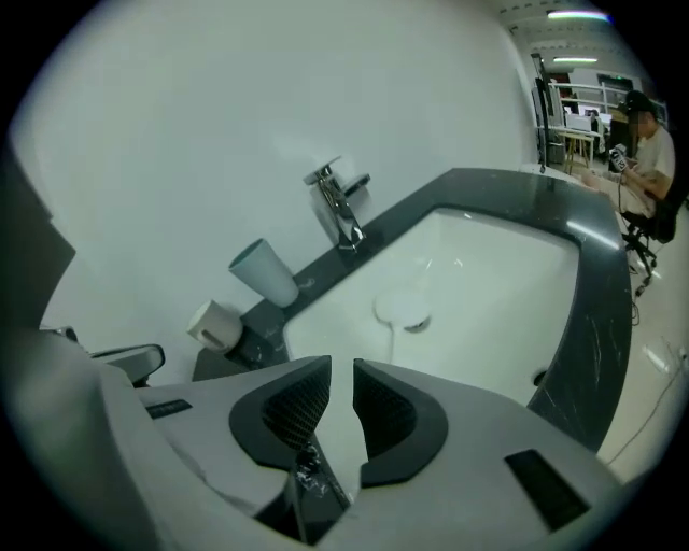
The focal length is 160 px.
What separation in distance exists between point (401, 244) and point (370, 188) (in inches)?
8.07

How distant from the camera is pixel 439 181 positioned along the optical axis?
49.8 cm

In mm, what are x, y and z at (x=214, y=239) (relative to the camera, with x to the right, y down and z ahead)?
(-294, -83, 303)

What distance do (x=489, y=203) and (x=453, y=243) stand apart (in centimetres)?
17.5

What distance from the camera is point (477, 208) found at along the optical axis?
32.8 cm

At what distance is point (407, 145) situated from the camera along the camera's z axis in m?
0.434

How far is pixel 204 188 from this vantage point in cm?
25.2

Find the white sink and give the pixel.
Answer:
(506, 292)

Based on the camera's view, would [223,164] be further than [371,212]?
No

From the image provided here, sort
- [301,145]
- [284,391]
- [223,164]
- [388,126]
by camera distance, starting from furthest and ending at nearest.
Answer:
[388,126], [301,145], [223,164], [284,391]

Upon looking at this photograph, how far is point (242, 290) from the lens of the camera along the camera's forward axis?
37.6 centimetres

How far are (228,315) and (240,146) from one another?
14.35 inches

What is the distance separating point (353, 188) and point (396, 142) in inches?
10.11

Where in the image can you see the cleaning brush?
(404, 309)

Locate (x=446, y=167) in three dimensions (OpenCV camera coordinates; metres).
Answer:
(0.418, -0.455, 0.542)

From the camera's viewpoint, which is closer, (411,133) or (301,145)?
(301,145)

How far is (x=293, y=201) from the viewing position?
36.0 centimetres

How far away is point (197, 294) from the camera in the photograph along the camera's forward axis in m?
0.321

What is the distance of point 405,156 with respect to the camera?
448mm
